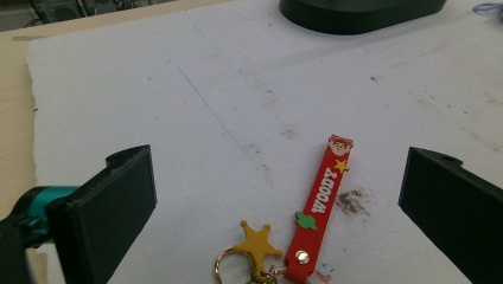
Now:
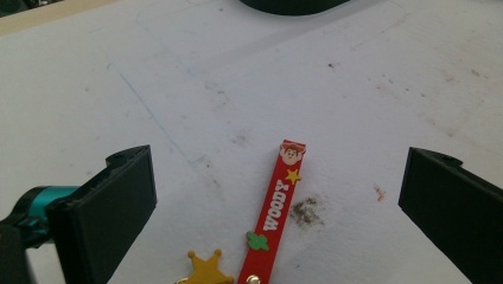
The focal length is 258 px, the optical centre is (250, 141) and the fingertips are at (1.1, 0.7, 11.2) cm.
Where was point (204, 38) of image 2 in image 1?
[255, 46]
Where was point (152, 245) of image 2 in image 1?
[205, 214]
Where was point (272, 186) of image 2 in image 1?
[321, 172]
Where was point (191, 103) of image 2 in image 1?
[242, 98]
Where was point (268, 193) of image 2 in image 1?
[317, 179]
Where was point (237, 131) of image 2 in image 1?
[285, 126]
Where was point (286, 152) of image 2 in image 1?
[335, 144]
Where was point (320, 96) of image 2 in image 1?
[364, 103]
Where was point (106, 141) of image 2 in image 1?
[164, 121]
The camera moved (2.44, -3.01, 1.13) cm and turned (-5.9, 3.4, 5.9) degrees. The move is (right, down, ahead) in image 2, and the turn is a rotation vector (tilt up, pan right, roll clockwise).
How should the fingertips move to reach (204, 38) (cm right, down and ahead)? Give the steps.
Same point in image 1: (255, 46)
Lens distortion: small
With the camera's turn undone = (255, 46) rotated by (5.9, -3.4, -5.9) degrees = (228, 15)
Shift in x = 228 − 204 = 24 px
Pixels from centre = 228 − 250 = -22 px
Depth = (focal length × move right − pixels from centre × move ahead) ÷ shift = (258 × 2.44 − (-22) × 1.13) ÷ 24 = (629.52 − (-24.86)) ÷ 24 = 654.38 ÷ 24 = 27.3 cm
Right of the camera = (x − centre x) × depth ÷ focal length = (204 − 250) × 27.3 ÷ 258 = -4.9 cm
Down from the camera = (y − centre y) × depth ÷ focal length = (38 − 141) × 27.3 ÷ 258 = -10.9 cm
Offset = (right, down, depth) − fingertips = (-4.9, -10.9, 27.3) − (1.1, 0.7, 11.2) = (-6.0, -11.6, 16.1) cm
Between the fingers? no
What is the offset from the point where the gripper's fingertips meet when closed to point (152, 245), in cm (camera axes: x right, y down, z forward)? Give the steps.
Same point in image 1: (205, 214)
Lens distortion: small
With the camera's turn undone = (205, 214) rotated by (5.9, -3.4, -5.9) degrees = (197, 192)
Shift in y = 192 − 245 = -53 px
Pixels from centre = 192 − 141 = 51 px
Depth = (focal length × move down − pixels from centre × move ahead) ÷ shift = (258 × (-3.01) − 51 × 1.13) ÷ (-53) = (-776.58 − 57.63) ÷ (-53) = -834.21 ÷ (-53) = 15.7 cm
Right of the camera ≈ -6.1 cm
Down from the camera ≈ 6.5 cm
Offset = (right, down, depth) − fingertips = (-6.1, 6.5, 15.7) − (1.1, 0.7, 11.2) = (-7.2, 5.8, 4.5) cm
Between the fingers? no
